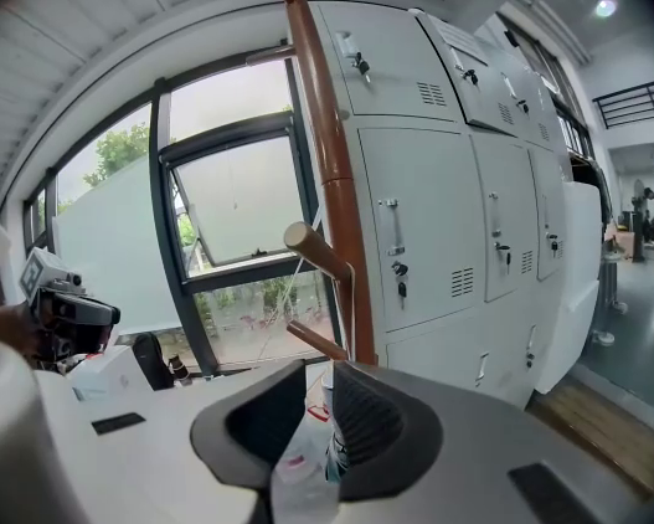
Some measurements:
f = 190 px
* **distance from camera to the spot at (434, 216) (cm):** 36
* **the umbrella at (318, 442) vs the spot at (400, 243) closest:** spot at (400, 243)
* **3D dist the spot at (276, 340) to the umbrella at (318, 442) (cm):** 77
* **estimated depth of the spot at (412, 329) (cm):** 39
